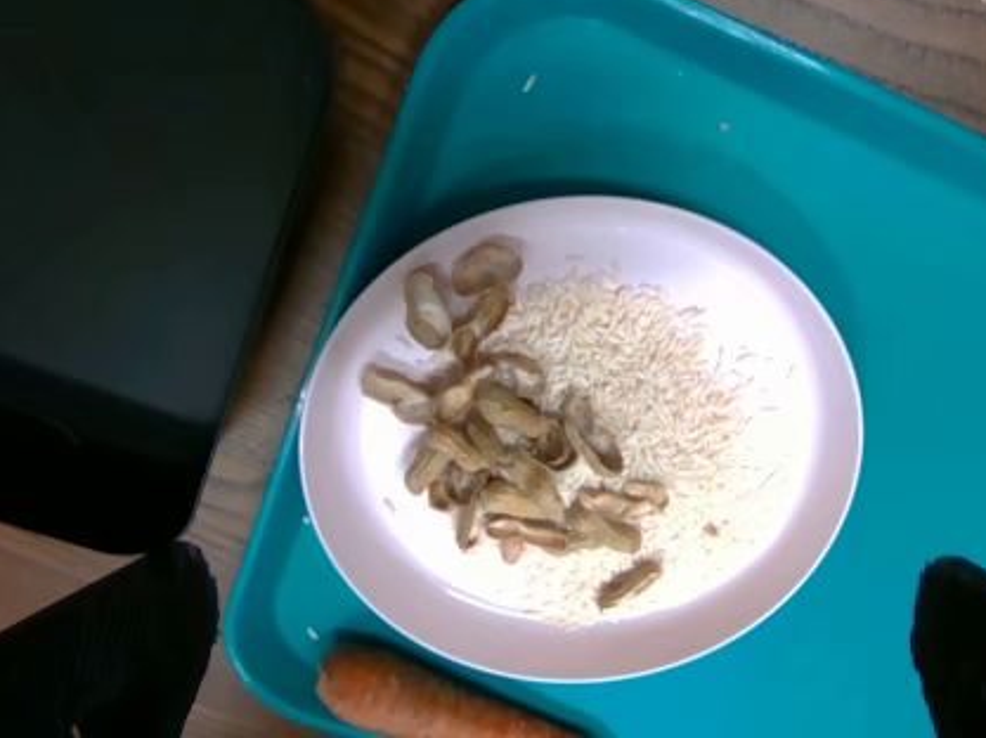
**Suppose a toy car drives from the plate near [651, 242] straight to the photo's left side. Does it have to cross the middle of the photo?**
yes

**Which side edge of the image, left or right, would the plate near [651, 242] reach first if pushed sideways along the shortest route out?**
right

